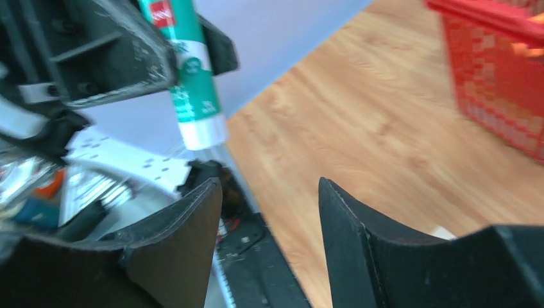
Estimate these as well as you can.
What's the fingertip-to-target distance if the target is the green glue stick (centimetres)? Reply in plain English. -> Looks like 9.0 centimeters.
